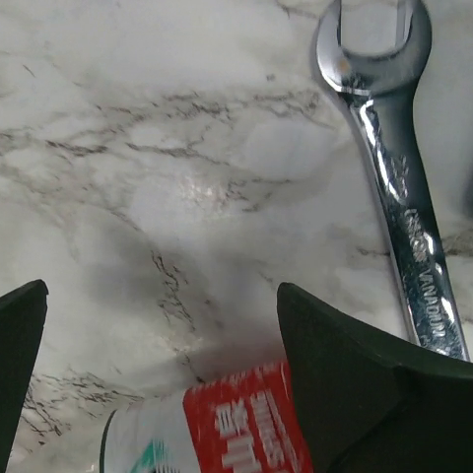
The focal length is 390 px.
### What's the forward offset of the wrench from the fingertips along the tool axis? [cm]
6.1 cm.

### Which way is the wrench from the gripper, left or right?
Right.

